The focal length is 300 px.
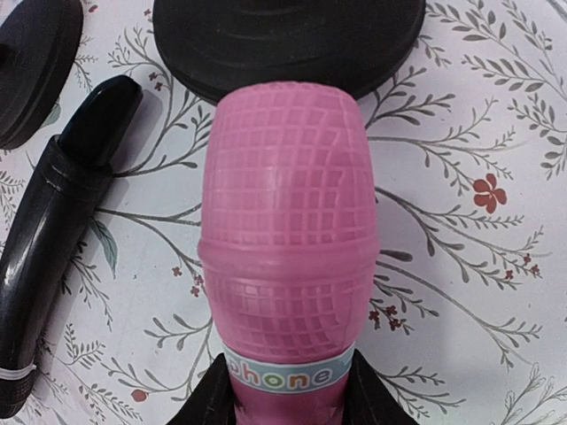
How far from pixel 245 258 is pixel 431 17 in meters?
0.12

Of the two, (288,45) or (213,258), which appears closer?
(213,258)

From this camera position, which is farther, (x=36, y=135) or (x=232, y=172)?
(x=36, y=135)

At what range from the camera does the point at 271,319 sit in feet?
0.20

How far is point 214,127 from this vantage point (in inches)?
2.74

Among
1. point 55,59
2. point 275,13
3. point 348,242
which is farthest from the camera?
point 55,59

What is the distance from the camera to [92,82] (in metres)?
0.12

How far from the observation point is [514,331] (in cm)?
9.1

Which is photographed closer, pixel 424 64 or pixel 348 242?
pixel 348 242

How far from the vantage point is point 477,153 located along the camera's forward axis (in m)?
0.09

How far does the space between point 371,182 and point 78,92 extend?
148 mm

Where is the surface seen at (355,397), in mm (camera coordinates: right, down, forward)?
(20, 53, 73)

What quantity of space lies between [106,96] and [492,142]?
14.5cm

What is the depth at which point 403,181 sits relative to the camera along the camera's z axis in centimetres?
9.9

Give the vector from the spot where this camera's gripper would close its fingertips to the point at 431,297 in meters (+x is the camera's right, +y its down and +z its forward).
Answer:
(0.051, -0.021, 0.004)

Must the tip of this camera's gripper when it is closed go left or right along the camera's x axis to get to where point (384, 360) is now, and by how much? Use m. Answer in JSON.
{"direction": "right", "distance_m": 0.036}

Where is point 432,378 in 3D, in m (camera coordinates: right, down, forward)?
(0.058, 0.066, 0.097)

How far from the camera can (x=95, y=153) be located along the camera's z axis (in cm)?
9.7

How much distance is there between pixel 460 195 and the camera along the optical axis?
0.10 metres

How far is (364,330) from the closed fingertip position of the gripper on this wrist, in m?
0.03

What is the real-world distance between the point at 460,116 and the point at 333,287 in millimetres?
81

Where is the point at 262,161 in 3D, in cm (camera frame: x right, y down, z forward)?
(-0.4, -1.0, 6.1)

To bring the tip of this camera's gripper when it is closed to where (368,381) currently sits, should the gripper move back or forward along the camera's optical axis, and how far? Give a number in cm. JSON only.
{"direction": "back", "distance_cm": 2.2}

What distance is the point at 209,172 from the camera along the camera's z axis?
0.224 ft

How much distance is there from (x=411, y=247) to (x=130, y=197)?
112 mm

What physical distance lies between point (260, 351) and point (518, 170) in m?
0.11

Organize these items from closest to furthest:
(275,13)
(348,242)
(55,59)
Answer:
(348,242) → (275,13) → (55,59)
